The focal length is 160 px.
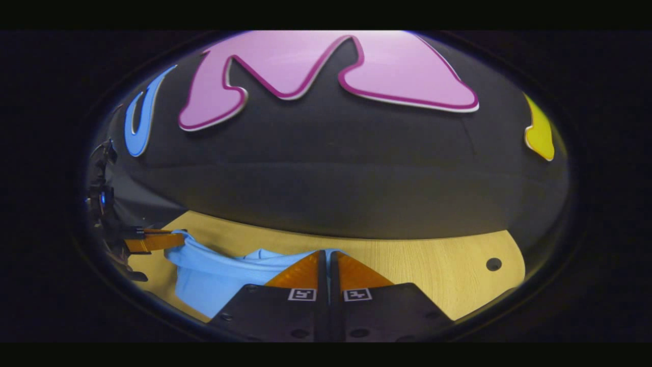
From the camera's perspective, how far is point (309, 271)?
9.9 cm

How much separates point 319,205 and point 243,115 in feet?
0.63

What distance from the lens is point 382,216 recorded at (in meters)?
0.25

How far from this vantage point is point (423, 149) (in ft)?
0.46

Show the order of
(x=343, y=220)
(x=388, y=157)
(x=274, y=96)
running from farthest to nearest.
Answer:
(x=343, y=220) > (x=388, y=157) > (x=274, y=96)

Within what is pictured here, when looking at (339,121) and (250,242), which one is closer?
(339,121)

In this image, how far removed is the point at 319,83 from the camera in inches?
4.01

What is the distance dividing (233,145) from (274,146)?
0.220ft

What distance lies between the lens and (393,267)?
0.26m

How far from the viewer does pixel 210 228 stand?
1.261 ft

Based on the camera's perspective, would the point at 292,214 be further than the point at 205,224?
No

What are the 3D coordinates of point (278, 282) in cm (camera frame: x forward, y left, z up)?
(8.1, 3.1, -6.4)

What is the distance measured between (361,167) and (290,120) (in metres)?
0.10

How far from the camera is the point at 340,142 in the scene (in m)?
0.16

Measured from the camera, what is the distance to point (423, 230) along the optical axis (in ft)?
0.90

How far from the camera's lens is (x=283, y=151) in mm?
175

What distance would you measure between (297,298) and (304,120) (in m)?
0.17

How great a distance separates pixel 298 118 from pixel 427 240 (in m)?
0.39

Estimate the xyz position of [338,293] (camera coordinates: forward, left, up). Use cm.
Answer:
(7.0, -0.7, -6.3)

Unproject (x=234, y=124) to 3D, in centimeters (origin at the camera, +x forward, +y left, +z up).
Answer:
(14.3, 11.4, 10.1)

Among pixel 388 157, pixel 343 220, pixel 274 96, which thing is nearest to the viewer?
pixel 274 96

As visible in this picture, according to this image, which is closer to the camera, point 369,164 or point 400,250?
point 369,164
